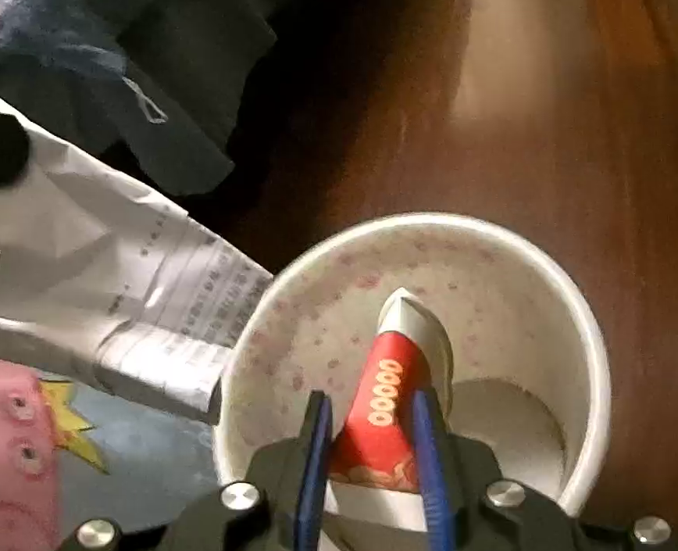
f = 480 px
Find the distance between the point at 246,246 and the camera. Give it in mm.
The camera is 743 millimeters from the point at 246,246.
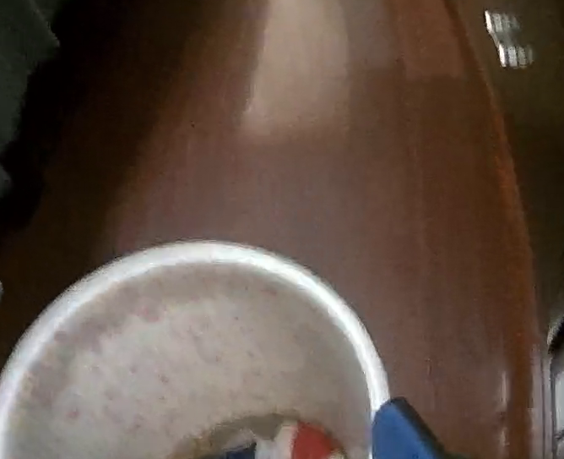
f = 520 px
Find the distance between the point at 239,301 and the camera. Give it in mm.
The camera is 328 millimeters from the point at 239,301.
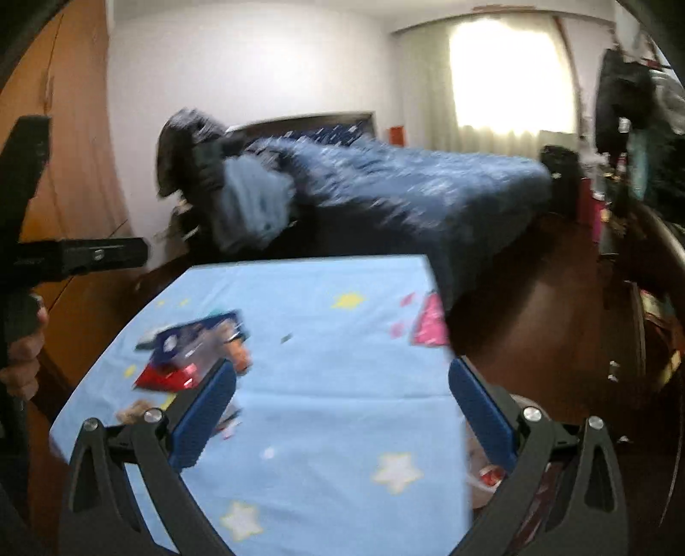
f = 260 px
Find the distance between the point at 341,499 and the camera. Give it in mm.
The camera is 156 millimeters from the point at 341,499.
